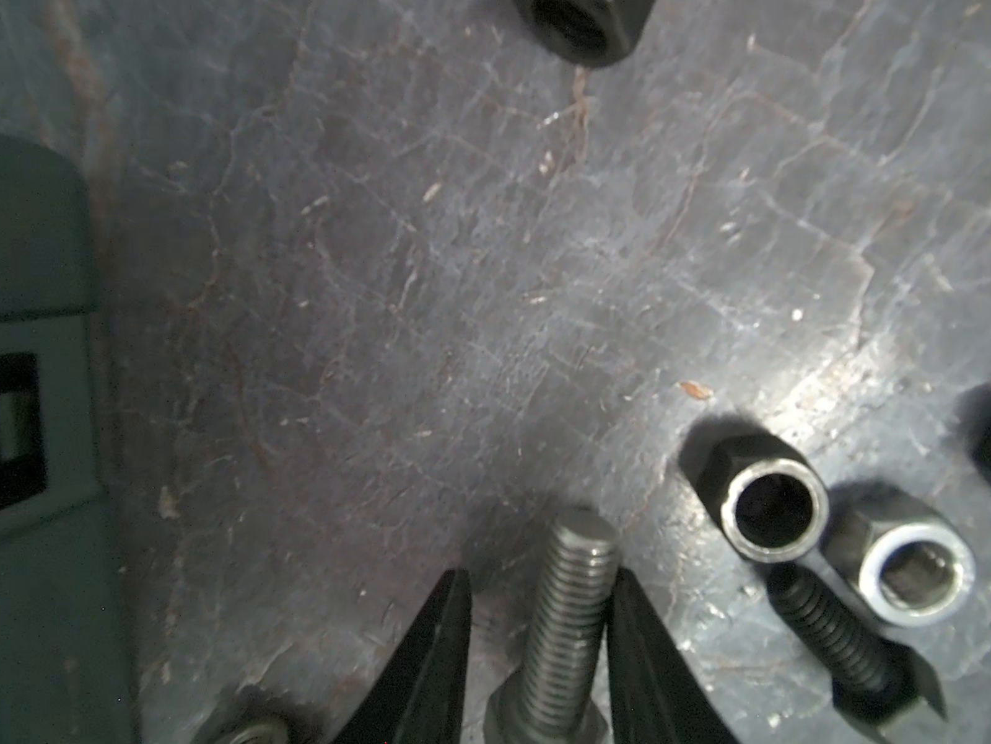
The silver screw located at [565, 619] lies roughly 1.5 centimeters from the fingertips.
